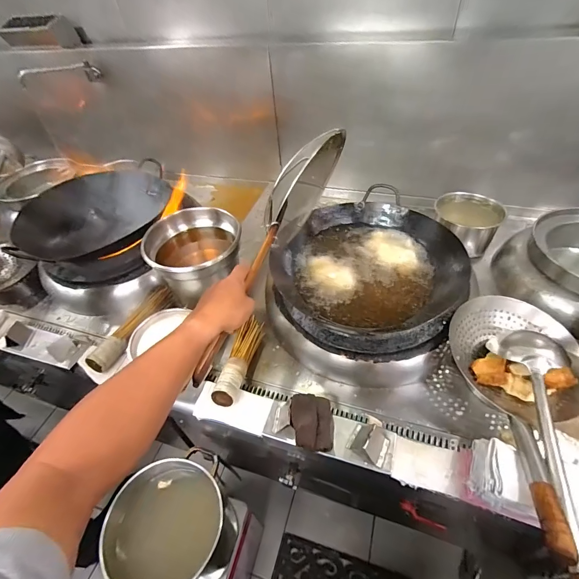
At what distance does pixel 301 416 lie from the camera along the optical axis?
24.54 inches

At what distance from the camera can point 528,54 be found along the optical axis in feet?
3.267

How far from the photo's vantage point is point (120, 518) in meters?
0.771

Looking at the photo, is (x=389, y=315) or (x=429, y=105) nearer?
(x=389, y=315)

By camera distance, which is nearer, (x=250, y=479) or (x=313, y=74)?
(x=313, y=74)

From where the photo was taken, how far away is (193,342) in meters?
0.419

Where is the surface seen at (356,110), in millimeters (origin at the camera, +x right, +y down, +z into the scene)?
(238, -629, 1172)

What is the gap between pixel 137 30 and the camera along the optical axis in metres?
1.221

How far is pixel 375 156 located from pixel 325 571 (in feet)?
4.845

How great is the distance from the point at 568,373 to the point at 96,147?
1.795 m

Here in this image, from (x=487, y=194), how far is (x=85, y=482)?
1.497m

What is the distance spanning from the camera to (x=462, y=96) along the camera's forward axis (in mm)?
1129

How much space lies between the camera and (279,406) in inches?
27.26

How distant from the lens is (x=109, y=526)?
74.8cm

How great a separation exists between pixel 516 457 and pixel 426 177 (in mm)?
1094

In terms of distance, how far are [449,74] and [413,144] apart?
0.243 m

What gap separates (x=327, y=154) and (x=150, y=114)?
1.162 meters

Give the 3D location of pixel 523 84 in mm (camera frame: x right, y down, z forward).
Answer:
(742, -649, 1055)

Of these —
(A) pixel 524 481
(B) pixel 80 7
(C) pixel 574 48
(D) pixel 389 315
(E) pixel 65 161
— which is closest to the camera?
(A) pixel 524 481

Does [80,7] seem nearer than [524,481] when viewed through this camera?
No

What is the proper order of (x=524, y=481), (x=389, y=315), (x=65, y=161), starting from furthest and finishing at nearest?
(x=65, y=161)
(x=389, y=315)
(x=524, y=481)

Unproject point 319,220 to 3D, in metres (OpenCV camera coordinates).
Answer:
(0.081, -0.190, 0.911)

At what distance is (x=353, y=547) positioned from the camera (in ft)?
3.782
